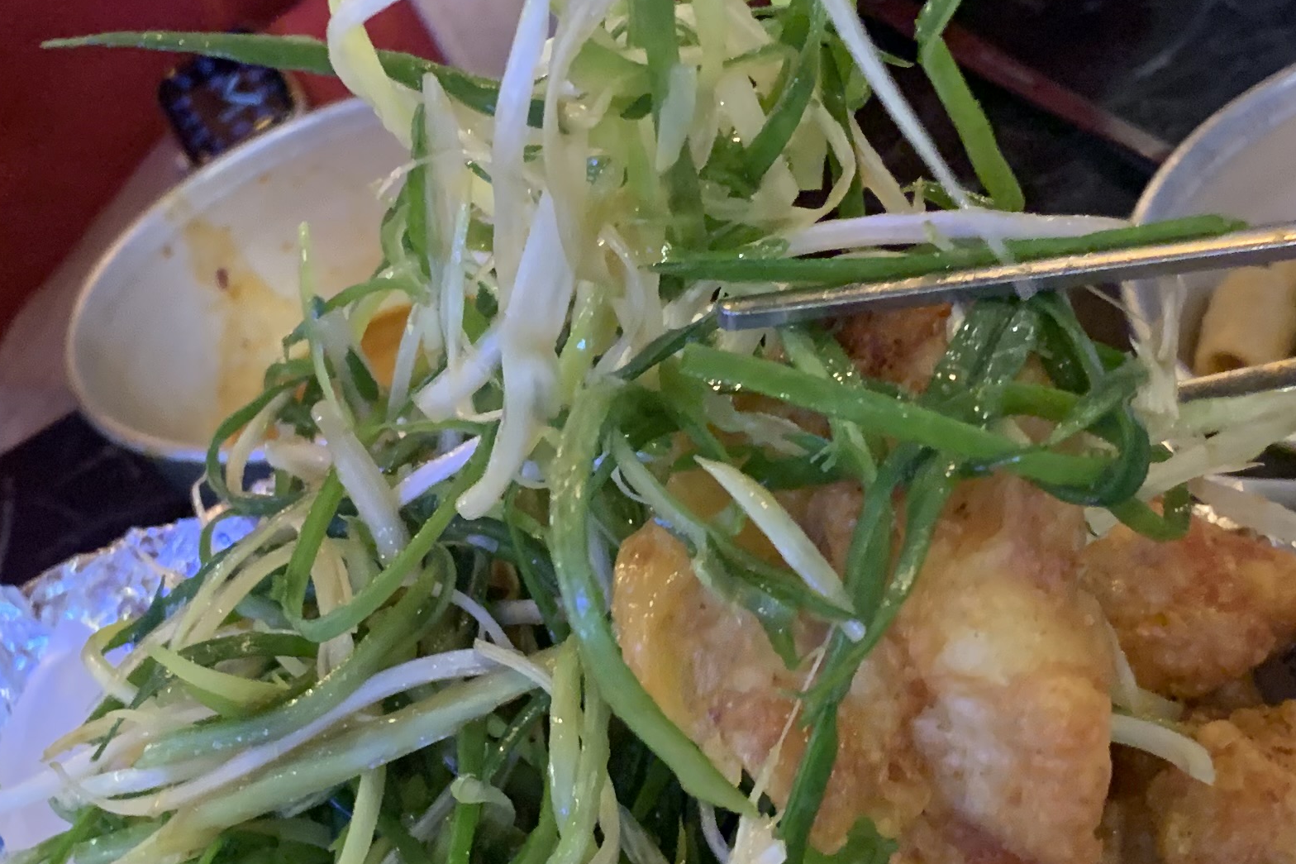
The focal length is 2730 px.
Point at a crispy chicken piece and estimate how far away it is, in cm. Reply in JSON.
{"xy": [922, 709], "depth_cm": 31.8}
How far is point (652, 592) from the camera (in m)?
0.326
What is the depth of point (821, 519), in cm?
32.3
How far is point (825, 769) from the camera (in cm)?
30.7
